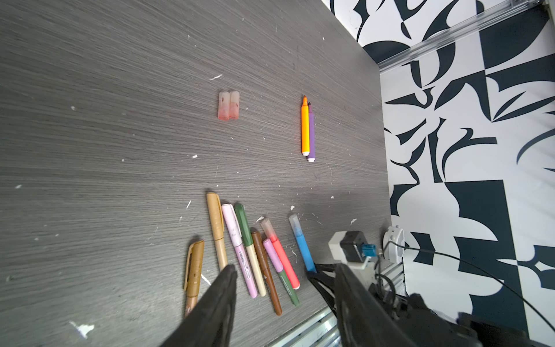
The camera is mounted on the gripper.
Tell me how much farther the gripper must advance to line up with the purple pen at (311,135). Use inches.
13.0 in
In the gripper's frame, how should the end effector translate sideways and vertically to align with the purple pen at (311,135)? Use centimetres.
right 6.3 cm, down 4.3 cm
